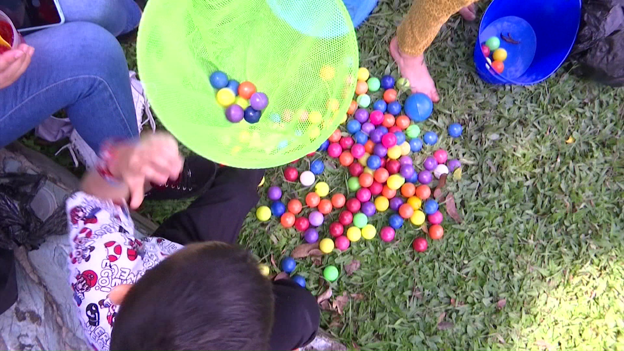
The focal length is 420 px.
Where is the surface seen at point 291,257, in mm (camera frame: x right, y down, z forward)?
(-83, 337, 1713)

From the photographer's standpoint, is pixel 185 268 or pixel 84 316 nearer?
pixel 185 268

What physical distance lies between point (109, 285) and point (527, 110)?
5.91ft

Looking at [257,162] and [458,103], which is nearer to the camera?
[257,162]

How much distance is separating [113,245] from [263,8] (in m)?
0.91

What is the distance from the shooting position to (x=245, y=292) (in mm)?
899

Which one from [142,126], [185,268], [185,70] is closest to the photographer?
[185,268]

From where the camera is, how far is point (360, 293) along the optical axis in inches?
68.1

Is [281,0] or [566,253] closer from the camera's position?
[281,0]

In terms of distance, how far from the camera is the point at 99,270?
3.52ft

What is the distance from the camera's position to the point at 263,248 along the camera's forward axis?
1718 mm

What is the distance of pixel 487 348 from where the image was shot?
1744 millimetres

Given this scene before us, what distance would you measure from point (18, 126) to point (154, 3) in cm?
47

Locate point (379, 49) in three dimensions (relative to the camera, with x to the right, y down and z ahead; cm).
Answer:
(30, -56, 186)

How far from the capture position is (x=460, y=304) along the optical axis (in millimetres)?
1758

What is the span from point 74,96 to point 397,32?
121 cm

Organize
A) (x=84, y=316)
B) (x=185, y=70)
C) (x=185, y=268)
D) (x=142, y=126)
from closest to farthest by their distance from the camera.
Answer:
(x=185, y=268) → (x=84, y=316) → (x=185, y=70) → (x=142, y=126)

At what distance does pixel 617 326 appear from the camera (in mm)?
1803

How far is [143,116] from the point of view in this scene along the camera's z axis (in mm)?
1679

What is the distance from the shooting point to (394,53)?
1818 mm

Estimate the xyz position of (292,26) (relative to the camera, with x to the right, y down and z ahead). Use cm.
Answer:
(-7, -51, 143)

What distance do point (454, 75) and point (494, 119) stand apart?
27cm

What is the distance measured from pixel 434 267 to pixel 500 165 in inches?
21.6
